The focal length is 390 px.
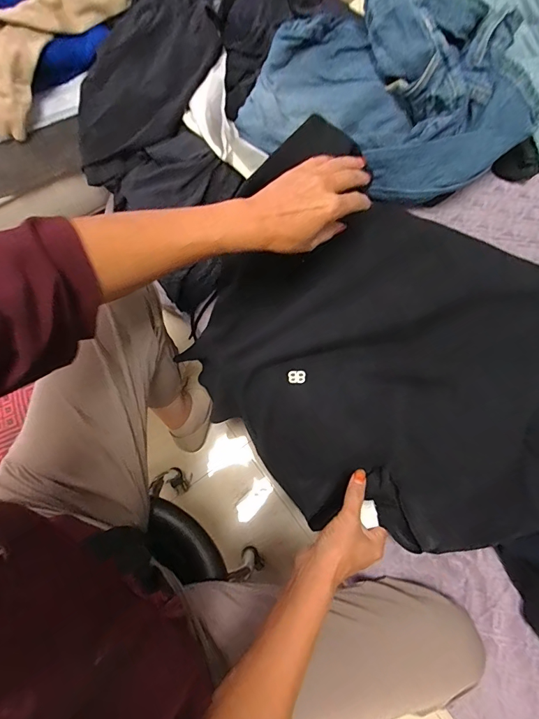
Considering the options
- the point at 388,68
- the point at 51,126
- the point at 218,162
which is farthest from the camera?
the point at 51,126

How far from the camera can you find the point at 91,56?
0.626 metres

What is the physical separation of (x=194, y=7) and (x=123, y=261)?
486mm

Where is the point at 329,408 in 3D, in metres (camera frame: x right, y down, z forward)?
(0.084, 0.070, 0.550)

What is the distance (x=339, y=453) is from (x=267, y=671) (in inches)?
10.51

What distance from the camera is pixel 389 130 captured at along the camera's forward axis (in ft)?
1.796

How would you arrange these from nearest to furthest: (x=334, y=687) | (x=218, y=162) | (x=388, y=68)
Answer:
(x=334, y=687) < (x=388, y=68) < (x=218, y=162)

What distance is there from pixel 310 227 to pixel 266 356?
20.2cm

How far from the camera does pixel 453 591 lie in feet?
1.688

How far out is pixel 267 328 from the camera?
0.558m

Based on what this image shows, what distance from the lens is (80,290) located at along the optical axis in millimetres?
342

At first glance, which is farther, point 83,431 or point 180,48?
point 180,48

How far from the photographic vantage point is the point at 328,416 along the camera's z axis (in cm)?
55.1

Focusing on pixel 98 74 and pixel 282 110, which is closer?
pixel 282 110

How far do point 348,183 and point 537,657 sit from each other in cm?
60.1

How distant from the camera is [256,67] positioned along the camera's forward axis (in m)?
0.592

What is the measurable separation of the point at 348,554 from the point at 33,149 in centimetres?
75.7

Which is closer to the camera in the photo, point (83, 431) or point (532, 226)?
point (83, 431)

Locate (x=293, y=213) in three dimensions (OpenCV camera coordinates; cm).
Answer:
(2.4, -14.6, 40.4)

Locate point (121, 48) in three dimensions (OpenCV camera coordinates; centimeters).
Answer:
(-22.7, -47.2, 60.8)

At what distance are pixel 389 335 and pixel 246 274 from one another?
0.706ft

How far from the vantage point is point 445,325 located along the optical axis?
0.522 metres

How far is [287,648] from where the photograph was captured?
358mm
